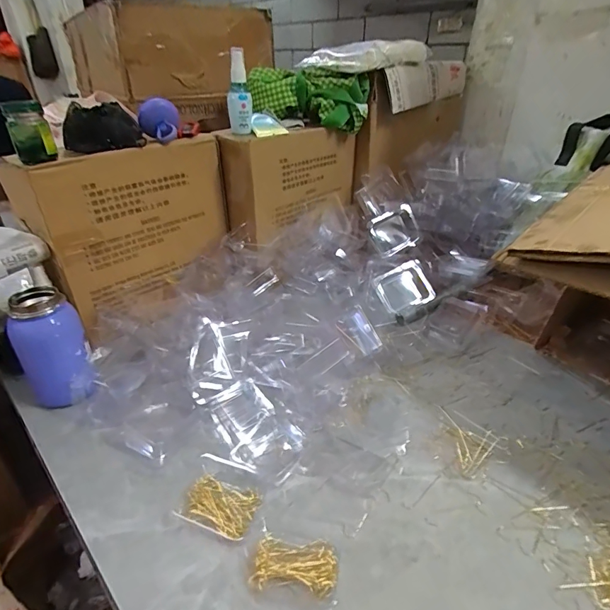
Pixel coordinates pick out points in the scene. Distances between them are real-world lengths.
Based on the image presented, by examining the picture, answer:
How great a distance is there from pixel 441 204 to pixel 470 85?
38.4 cm

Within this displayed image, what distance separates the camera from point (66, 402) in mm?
507

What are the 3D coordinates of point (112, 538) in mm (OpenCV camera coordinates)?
(-176, 215, 368)

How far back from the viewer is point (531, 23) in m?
0.83

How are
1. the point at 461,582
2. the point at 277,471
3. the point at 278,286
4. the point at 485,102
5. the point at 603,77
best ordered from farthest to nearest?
the point at 485,102, the point at 603,77, the point at 278,286, the point at 277,471, the point at 461,582

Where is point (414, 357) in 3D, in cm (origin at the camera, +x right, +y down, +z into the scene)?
(15.9, 7.7, 58.4)

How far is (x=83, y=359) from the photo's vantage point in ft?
1.65

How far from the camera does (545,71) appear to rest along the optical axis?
84.0 cm

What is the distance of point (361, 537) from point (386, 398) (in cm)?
18.8

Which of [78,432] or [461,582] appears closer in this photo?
[461,582]

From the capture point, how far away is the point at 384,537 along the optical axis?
1.209ft

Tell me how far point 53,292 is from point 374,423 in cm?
42.1

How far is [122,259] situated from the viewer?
606mm

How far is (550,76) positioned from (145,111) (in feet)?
2.67

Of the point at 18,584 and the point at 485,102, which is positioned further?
the point at 485,102

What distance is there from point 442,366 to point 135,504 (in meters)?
0.42

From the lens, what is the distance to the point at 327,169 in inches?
30.86

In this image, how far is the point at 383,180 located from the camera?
0.83 meters

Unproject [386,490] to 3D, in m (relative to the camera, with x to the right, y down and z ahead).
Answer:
(0.083, 0.189, 0.410)

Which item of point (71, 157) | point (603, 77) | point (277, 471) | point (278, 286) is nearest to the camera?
point (277, 471)

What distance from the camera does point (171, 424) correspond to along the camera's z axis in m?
0.48

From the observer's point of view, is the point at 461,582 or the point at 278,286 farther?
the point at 278,286

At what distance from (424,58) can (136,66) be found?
54.4cm
